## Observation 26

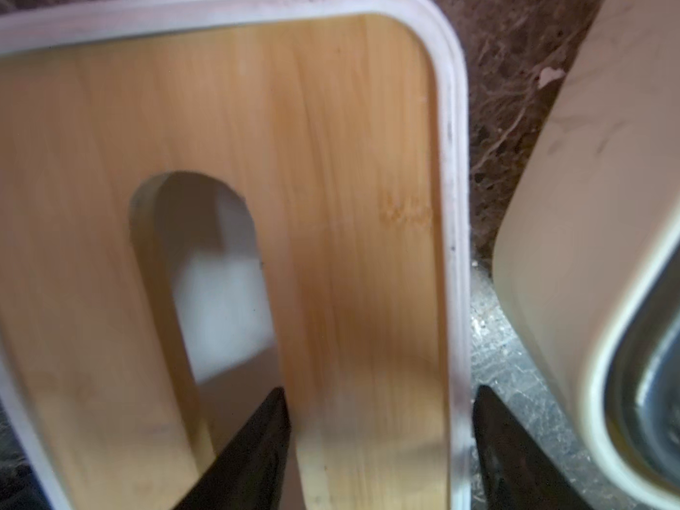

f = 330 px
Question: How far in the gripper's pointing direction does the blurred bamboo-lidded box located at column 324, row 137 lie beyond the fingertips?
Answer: Measured along the approach axis, the fingertips are short of the blurred bamboo-lidded box located at column 324, row 137 by 0.6 cm.

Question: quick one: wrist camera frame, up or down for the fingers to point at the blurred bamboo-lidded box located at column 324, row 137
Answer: Aiming the end effector at the blurred bamboo-lidded box located at column 324, row 137 requires, in the camera image, a move up.

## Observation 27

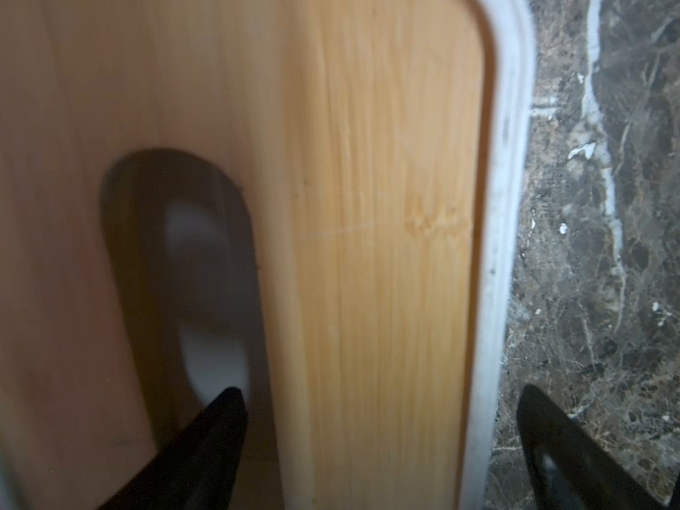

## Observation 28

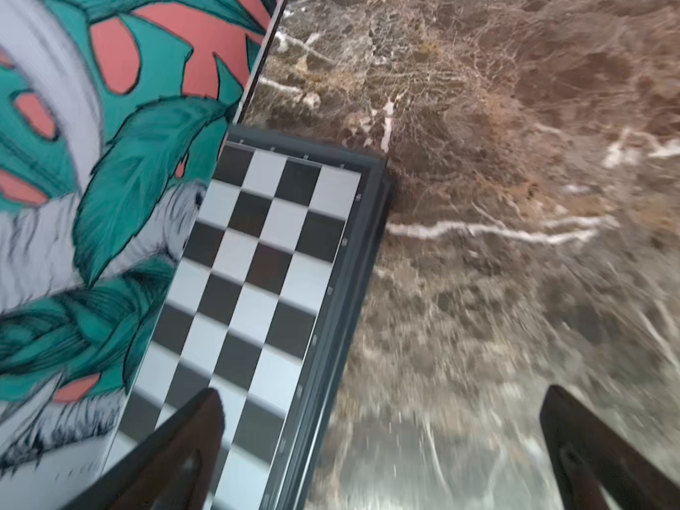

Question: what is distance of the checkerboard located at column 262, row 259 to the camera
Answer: From where the picture was taken, the checkerboard located at column 262, row 259 is about 20.6 cm away.

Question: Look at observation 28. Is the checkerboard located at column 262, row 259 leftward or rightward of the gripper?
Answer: The lateral correction needed for the checkerboard located at column 262, row 259 is to the left.

